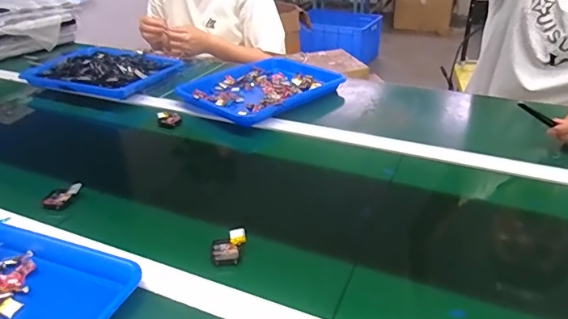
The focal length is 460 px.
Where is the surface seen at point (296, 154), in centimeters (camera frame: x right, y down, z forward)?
(2.4, -0.9, 86.6)

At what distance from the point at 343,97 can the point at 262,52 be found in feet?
1.077

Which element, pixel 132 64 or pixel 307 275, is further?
pixel 132 64

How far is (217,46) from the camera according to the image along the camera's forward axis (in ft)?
3.975

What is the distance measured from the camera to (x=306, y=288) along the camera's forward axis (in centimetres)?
54.0

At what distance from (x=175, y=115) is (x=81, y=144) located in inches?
27.68

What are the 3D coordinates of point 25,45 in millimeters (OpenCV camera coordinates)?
(-721, -318, 1274)

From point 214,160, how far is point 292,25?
1355 millimetres

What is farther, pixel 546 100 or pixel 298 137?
pixel 546 100

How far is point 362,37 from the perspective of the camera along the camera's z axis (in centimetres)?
267.3

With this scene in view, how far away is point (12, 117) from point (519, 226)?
1.346 m

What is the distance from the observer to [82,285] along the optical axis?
0.522 meters

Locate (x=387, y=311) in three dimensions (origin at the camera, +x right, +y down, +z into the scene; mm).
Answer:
(113, 167, 503)

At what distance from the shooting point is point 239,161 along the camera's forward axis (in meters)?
1.402

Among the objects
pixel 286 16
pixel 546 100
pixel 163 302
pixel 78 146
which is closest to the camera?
pixel 163 302

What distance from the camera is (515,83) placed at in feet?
3.325

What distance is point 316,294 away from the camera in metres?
0.530

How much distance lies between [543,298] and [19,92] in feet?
4.579

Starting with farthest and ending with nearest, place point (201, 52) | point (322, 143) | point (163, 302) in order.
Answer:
1. point (201, 52)
2. point (322, 143)
3. point (163, 302)

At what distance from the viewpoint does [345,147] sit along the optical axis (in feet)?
2.718

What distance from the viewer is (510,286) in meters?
1.003

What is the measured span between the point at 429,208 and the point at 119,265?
78.3 cm

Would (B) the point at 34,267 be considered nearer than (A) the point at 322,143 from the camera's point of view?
Yes
